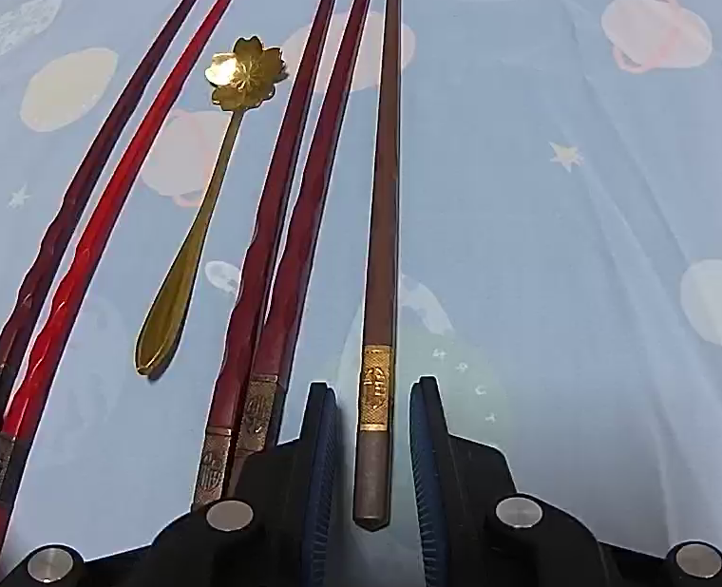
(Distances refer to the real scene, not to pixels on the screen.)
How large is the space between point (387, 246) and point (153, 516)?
0.288 feet

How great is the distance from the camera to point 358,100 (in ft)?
0.586

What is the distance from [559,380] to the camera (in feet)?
0.407

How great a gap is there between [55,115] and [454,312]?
17.9 centimetres

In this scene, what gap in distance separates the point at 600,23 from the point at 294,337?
15.0 centimetres

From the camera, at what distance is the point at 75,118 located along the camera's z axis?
0.669 feet

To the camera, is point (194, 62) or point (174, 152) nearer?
point (174, 152)

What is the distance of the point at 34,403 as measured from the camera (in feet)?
0.469

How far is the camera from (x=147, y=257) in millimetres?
162

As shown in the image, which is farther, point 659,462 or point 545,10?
point 545,10

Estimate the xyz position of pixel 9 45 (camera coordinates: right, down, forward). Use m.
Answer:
(-0.186, -0.127, 0.249)

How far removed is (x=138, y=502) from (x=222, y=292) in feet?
0.192

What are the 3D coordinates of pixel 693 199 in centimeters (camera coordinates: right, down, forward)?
(9.0, -2.4, 13.9)

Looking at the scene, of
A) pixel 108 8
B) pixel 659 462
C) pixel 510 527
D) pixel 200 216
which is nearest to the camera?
pixel 510 527

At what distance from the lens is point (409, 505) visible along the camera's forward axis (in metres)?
0.117

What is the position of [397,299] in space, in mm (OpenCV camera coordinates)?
(9, 2, 141)

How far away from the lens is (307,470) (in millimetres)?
90

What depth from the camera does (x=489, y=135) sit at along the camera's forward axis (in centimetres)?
16.2

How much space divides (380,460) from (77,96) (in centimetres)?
18.8

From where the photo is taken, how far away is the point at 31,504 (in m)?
0.130

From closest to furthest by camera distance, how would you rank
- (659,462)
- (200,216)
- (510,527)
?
(510,527) < (659,462) < (200,216)

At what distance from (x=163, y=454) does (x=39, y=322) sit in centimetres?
6.3
